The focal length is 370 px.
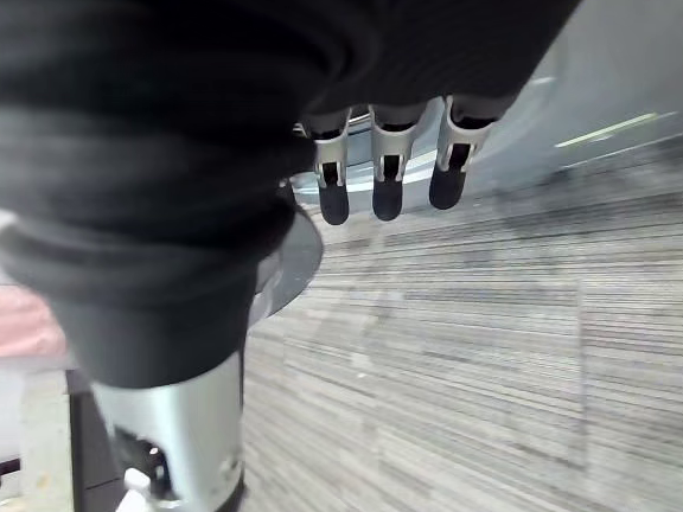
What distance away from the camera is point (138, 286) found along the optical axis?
0.061 meters

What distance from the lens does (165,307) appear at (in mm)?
65

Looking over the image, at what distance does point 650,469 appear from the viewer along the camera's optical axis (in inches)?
18.59

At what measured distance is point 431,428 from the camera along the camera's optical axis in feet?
2.405

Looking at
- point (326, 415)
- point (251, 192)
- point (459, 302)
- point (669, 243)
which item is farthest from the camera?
point (326, 415)

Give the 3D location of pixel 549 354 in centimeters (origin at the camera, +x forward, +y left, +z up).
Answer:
(56.9, -30.8, -14.8)

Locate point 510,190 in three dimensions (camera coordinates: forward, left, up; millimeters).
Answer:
(620, -269, 105)

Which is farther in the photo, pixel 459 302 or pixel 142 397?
pixel 459 302

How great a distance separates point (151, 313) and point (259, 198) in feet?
0.093

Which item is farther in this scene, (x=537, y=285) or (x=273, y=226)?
(x=537, y=285)

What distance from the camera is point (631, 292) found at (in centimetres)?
49.3

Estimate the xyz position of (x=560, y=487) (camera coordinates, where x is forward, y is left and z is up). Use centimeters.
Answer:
(55.3, -32.0, -34.0)

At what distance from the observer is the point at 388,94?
89mm

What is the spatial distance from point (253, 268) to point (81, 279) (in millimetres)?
30

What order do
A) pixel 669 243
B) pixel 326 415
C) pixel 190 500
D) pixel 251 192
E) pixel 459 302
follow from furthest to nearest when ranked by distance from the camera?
pixel 326 415 > pixel 459 302 > pixel 669 243 > pixel 190 500 > pixel 251 192

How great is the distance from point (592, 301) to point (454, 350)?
24.2 centimetres

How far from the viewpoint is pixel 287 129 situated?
65 millimetres

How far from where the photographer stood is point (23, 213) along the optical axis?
57 millimetres

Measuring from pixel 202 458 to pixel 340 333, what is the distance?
0.847m

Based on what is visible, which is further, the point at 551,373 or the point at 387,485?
the point at 387,485

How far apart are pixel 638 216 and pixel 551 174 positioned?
12.5 cm

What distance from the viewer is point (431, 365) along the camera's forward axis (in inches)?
28.99

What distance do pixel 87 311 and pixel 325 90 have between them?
58 millimetres
